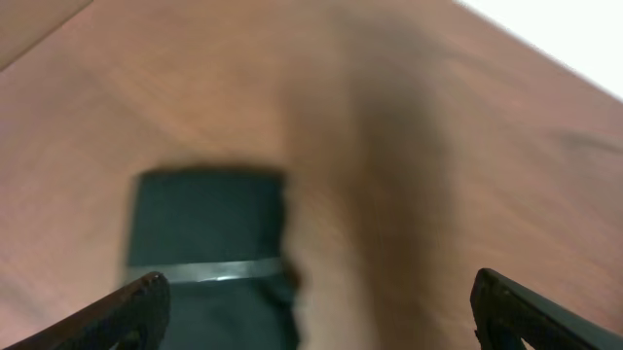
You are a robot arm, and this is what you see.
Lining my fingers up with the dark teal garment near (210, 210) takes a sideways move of 81mm to the left.
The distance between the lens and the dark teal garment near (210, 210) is 249mm.
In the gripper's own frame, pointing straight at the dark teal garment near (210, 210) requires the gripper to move down.
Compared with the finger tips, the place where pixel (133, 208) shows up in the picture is higher.
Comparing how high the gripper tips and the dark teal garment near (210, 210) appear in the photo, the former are lower.
